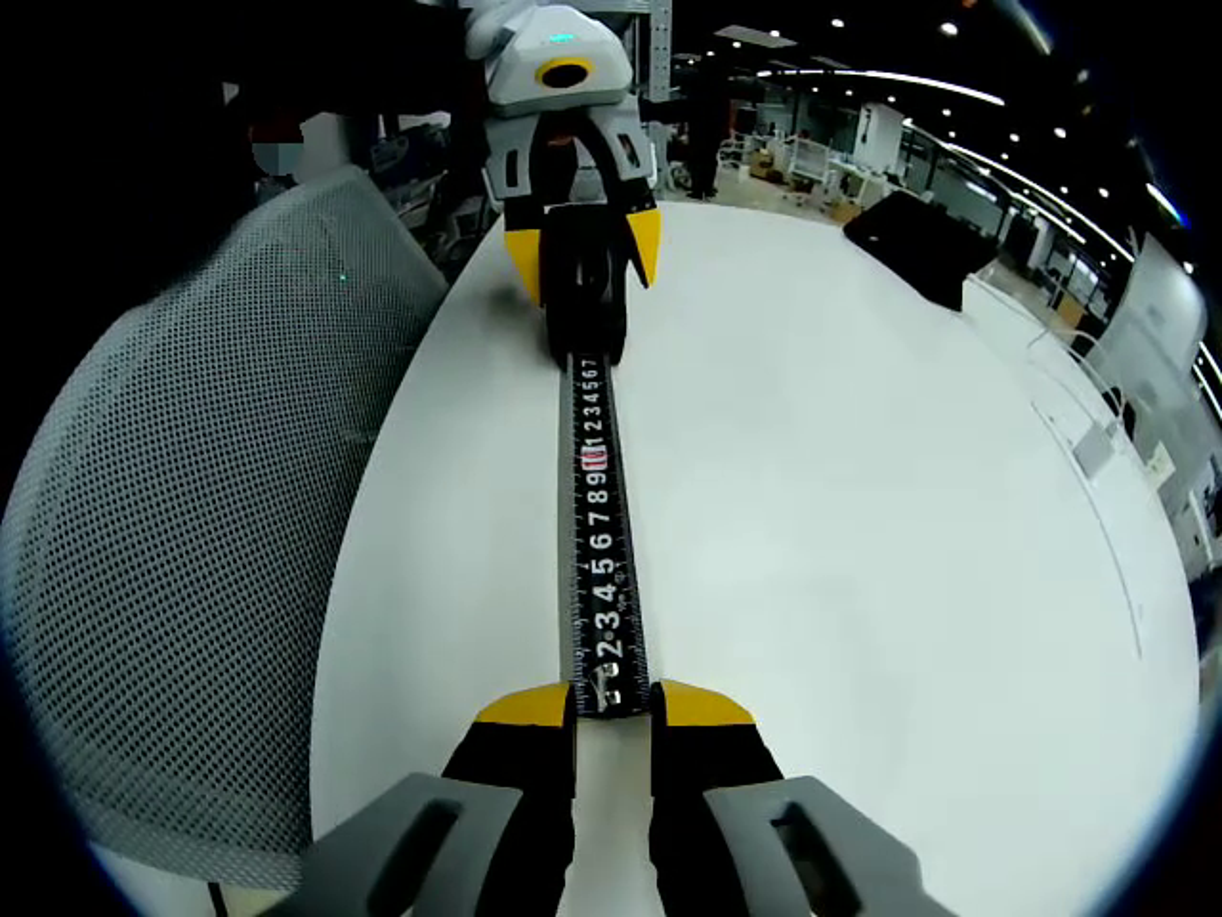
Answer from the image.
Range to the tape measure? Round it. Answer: approximately 5 inches
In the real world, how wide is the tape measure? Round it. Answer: approximately 1 inch
